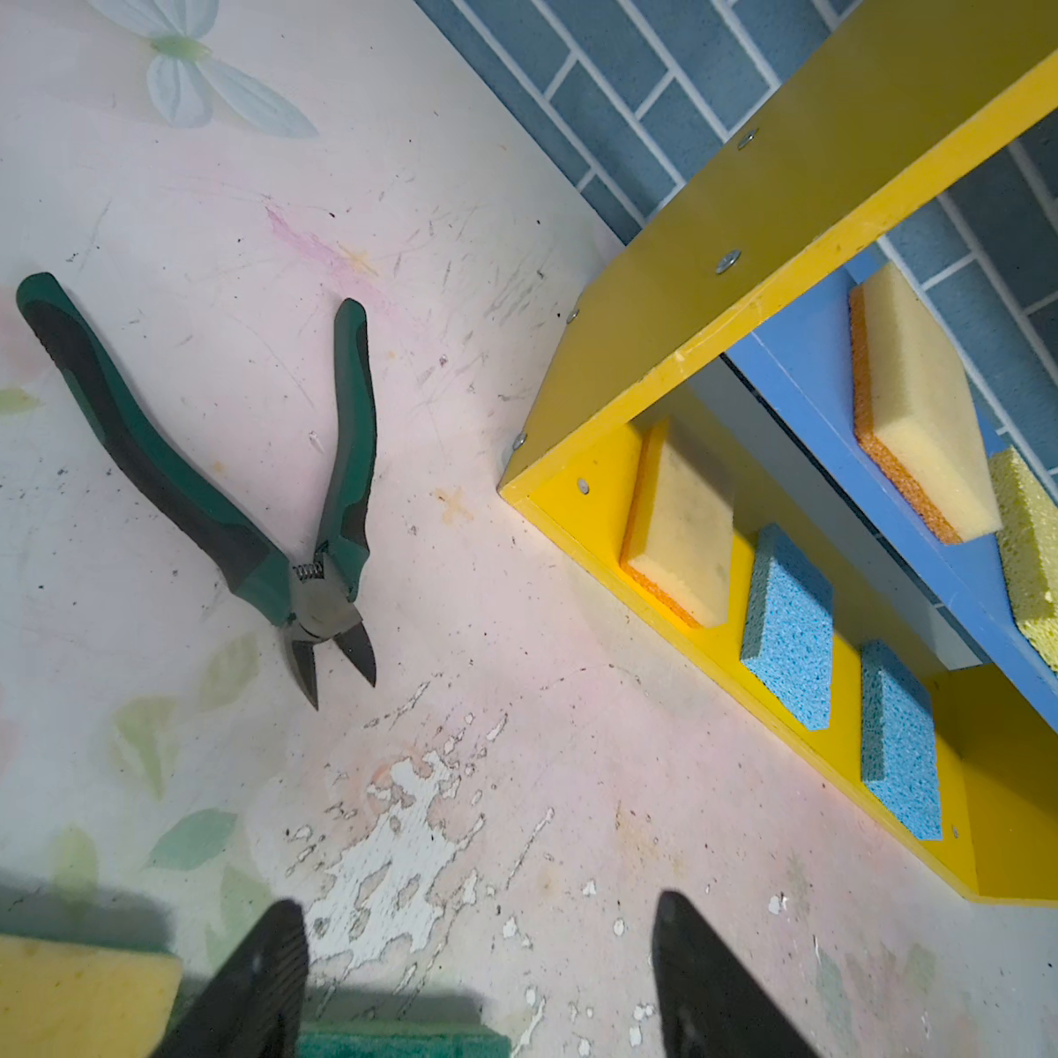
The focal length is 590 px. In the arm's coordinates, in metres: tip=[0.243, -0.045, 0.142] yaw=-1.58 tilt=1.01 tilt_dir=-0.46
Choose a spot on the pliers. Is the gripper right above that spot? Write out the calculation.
Pliers: pixel (305, 597)
Spot straight below the gripper: (230, 886)
Error right in the picture ≈ 0.010 m
Error up in the picture ≈ 0.092 m
Picture right, in the arm's axes = (cos(yaw), sin(yaw)) = (cos(-1.58), sin(-1.58)) = (-0.009, -1.000)
Picture up, in the arm's axes = (-sin(yaw), cos(yaw)) = (1.000, -0.009)
Move = error right × picture right + error up × picture up = 0.010 × (-0.009, -1.000) + 0.092 × (1.000, -0.009) = (0.092, -0.011) m
Target = tip + move = (0.243, -0.045) + (0.092, -0.011) = (0.335, -0.056) m
Distance to move = √(0.092² + (-0.011)²) = 0.093 m
Lined up (within 0.02 m)? 0.093 ≥ 0.02, so no
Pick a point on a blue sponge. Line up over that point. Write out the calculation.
Blue sponge: pixel (787, 626)
Spot straight below the gripper: (230, 886)
Error right in the picture ≈ 0.334 m
Error up in the picture ≈ 0.136 m
Picture right, in the arm's axes = (cos(yaw), sin(yaw)) = (cos(-1.58), sin(-1.58)) = (-0.009, -1.000)
Picture up, in the arm's axes = (-sin(yaw), cos(yaw)) = (1.000, -0.009)
Move = error right × picture right + error up × picture up = 0.334 × (-0.009, -1.000) + 0.136 × (1.000, -0.009) = (0.133, -0.335) m
Target = tip + move = (0.243, -0.045) + (0.133, -0.335) = (0.376, -0.380) m
Distance to move = √(0.133² + (-0.335)²) = 0.360 m
Already lined up (within 0.02 m)? 0.360 ≥ 0.02, so no
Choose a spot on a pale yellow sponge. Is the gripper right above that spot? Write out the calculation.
Pale yellow sponge: pixel (1052, 600)
Spot straight below the gripper: (230, 886)
Error right in the picture ≈ 0.311 m
Error up in the picture ≈ 0.108 m
Picture right, in the arm's axes = (cos(yaw), sin(yaw)) = (cos(-1.58), sin(-1.58)) = (-0.009, -1.000)
Picture up, in the arm's axes = (-sin(yaw), cos(yaw)) = (1.000, -0.009)
Move = error right × picture right + error up × picture up = 0.311 × (-0.009, -1.000) + 0.108 × (1.000, -0.009) = (0.105, -0.312) m
Target = tip + move = (0.243, -0.045) + (0.105, -0.312) = (0.348, -0.357) m
Distance to move = √(0.105² + (-0.312)²) = 0.329 m
Lined up (within 0.02 m)? 0.329 ≥ 0.02, so no
